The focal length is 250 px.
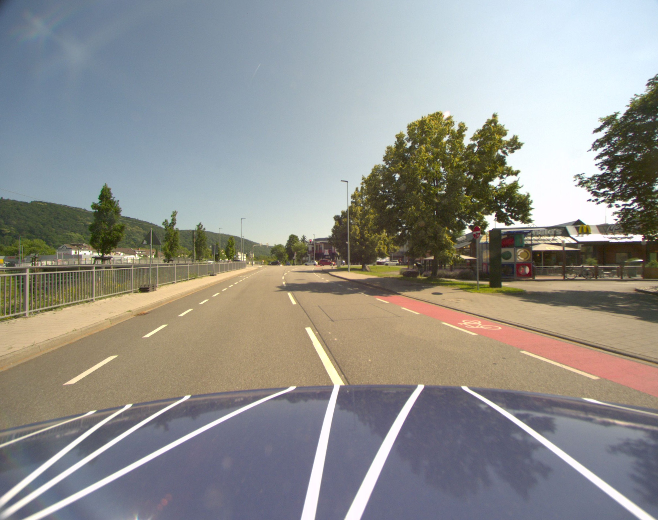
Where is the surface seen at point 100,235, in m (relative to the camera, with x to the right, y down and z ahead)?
(-10.72, -1.15, 12.13)

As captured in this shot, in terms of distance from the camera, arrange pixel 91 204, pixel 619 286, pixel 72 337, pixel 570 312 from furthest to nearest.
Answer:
pixel 619 286 → pixel 91 204 → pixel 570 312 → pixel 72 337

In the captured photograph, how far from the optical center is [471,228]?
1534 cm

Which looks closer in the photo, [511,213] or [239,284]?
[511,213]

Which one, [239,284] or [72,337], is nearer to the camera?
[72,337]

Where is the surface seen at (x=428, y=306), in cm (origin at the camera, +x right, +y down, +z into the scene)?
(366, 169, 893)

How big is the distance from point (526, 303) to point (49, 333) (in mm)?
13533

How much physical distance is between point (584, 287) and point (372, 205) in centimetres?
1399

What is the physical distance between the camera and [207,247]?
2671cm

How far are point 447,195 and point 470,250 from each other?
21.7 meters

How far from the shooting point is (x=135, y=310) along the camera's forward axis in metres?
8.50

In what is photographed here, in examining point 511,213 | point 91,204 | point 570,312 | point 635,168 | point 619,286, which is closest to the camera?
point 570,312

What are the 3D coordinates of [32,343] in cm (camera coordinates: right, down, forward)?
(-590, 167, 517)

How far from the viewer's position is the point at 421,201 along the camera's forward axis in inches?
490

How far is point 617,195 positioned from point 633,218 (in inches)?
95.1

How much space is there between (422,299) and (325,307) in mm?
4283

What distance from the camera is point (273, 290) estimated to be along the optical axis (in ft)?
43.8

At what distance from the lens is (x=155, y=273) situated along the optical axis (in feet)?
45.5

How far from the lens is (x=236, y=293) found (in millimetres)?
12787

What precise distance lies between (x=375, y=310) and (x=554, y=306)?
6180 mm

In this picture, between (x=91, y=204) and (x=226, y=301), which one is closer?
(x=226, y=301)

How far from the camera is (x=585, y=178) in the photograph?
37.7 feet

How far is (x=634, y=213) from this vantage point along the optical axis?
11.7m
